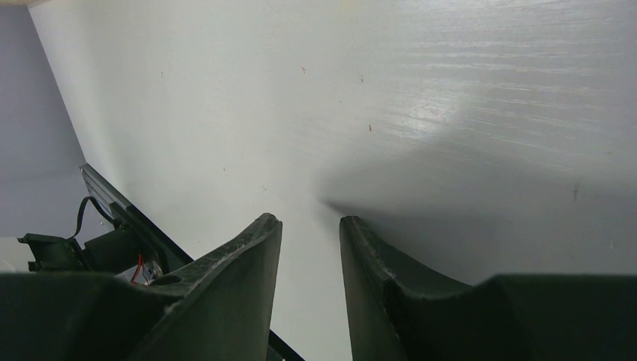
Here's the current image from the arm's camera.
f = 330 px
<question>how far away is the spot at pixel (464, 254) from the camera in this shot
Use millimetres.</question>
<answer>117 millimetres.</answer>
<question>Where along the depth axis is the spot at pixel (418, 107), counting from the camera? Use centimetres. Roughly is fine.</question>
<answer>11 centimetres.</answer>
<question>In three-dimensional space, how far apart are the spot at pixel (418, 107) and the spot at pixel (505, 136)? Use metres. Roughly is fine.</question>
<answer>0.03 metres.</answer>
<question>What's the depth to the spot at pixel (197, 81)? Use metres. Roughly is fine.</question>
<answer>0.21 metres.</answer>
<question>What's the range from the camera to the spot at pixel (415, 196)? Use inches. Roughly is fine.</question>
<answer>5 inches.</answer>
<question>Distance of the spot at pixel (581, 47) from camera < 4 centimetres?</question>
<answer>No.</answer>
